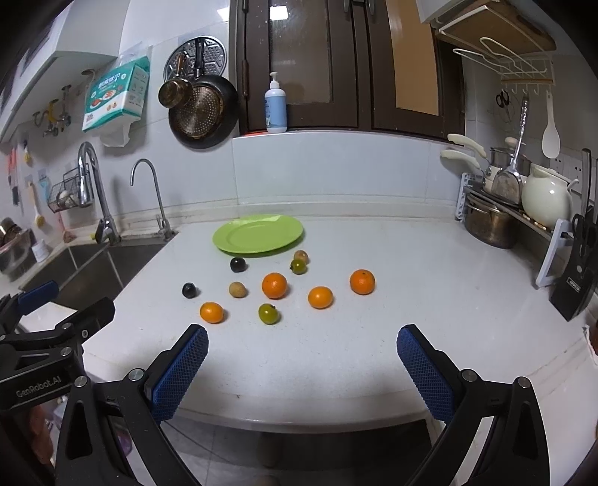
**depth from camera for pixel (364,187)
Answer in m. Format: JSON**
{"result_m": 0.639}

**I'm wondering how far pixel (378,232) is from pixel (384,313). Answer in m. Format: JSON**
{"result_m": 0.293}

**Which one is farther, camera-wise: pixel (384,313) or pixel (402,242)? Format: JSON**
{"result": "pixel (402,242)"}

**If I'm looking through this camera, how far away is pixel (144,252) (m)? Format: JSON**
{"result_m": 0.548}

